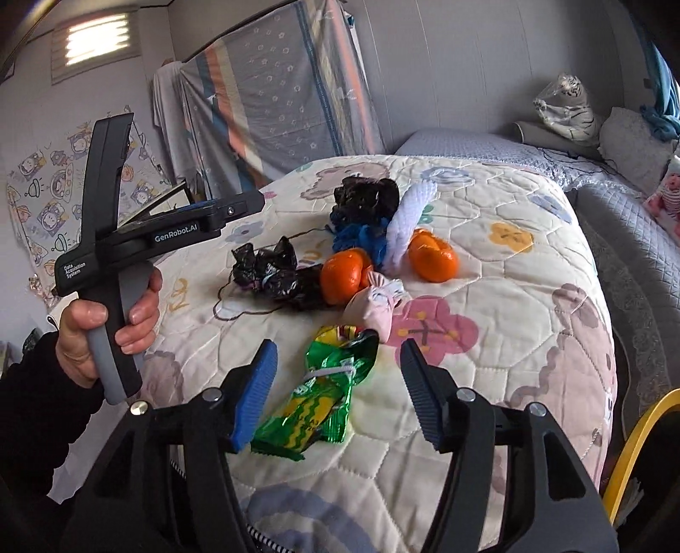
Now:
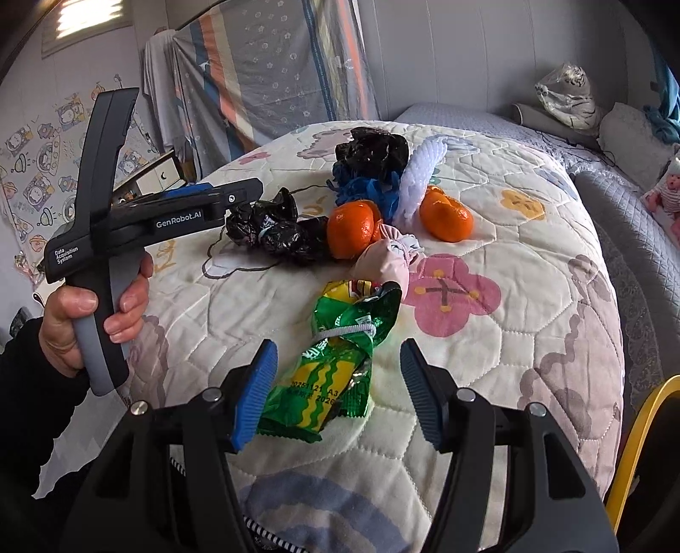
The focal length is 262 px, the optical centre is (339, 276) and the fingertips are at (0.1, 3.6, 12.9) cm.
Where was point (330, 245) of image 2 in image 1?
[323, 292]
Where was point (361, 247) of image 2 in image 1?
[350, 294]
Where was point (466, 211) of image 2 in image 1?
[452, 252]
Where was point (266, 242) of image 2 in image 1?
[268, 289]
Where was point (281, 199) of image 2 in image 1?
[282, 248]
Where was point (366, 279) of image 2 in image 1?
[352, 325]
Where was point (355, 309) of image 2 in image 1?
[341, 352]
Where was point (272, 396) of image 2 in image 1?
[266, 425]
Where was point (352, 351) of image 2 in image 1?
[333, 389]
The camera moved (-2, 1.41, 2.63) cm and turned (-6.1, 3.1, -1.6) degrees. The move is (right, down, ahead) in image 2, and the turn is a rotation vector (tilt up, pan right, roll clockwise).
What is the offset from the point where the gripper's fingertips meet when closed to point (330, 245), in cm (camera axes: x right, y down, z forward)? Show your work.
Same point in image 1: (323, 292)
Lens distortion: small
Without the rotation = (323, 292) rotated by (6.1, -3.1, 1.6) degrees = (309, 263)
Parallax in x = 309 - 330 = -21 px
Pixels from centre = 309 - 339 = -30 px
Depth = (focal length × move right - pixels from centre × move ahead) / parallax = (262 × (-2) - (-30) × 2.63) / (-21) = (-524 - (-78.9)) / (-21) = -445.1 / (-21) = 21.2 cm
Right of the camera = (x - centre x) × depth / focal length = (330 - 339) × 21.2 / 262 = -0.7 cm
Down from the camera = (y - centre y) × depth / focal length = (245 - 276) × 21.2 / 262 = -2.5 cm
From the fingertips = (right, down, depth) - fingertips = (-0.7, -2.5, 21.2) - (0.1, 3.6, 12.9) = (-0.8, -6.1, 8.3) cm
If I closed now, would that point be between the fingertips? no
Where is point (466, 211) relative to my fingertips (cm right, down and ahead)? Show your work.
Same point in image 1: (452, 252)
Lens distortion: too large to triangulate
Depth ≈ 22.1 cm
Right of the camera ≈ 12.0 cm
Down from the camera ≈ -6.2 cm
From the fingertips = (right, down, depth) - fingertips = (12.0, -6.2, 22.1) - (0.1, 3.6, 12.9) = (11.9, -9.8, 9.2) cm
If I closed now, would that point be between the fingertips? no
